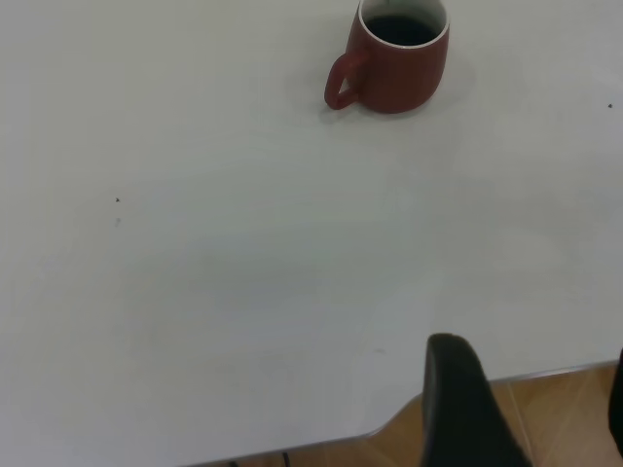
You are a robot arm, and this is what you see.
Locate the red cup with one point. Answer "n/a" if you can't see it.
Answer:
<398, 59>
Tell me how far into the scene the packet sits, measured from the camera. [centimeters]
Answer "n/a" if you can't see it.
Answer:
n/a
I'd like the distance from the camera to the spot at <352, 211>. [centimeters]
Answer:
53.6 centimetres
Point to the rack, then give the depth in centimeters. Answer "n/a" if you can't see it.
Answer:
n/a
